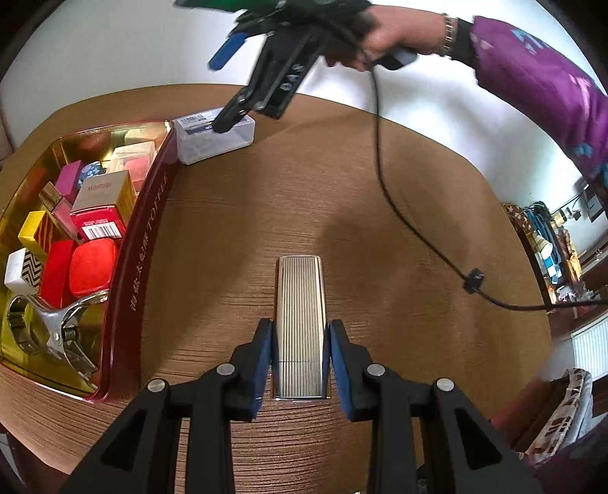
(1) For this photo, is the ribbed silver case @ (300, 323) or the brown wooden table @ (380, 212) closer to the camera?
Solution: the ribbed silver case
(2) The ribbed silver case @ (300, 323): how wide?
Solution: ~2.5 cm
(3) Roughly how far is the ribbed silver case @ (300, 323) from the brown wooden table @ (380, 212) in the actual scene?
Solution: ~18.5 cm
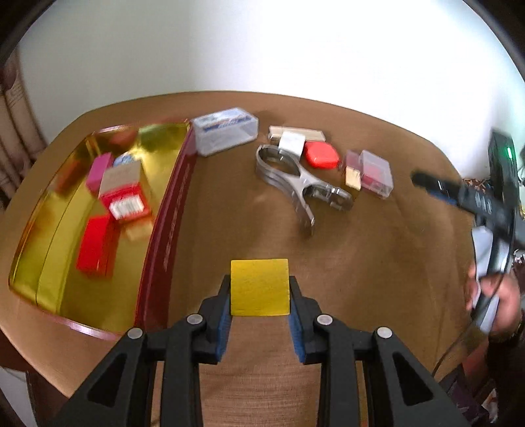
(4) For this photo, is the flat yellow block @ (259, 287) or the pink block @ (98, 171) closer to the camera?
Solution: the flat yellow block
(5) The flat yellow block @ (259, 287): how wide?
Solution: ~3.0 cm
(6) Roughly how far is the flat yellow block @ (259, 287) from the small tan block @ (353, 177) in the actual scene?
Solution: ~19.4 cm
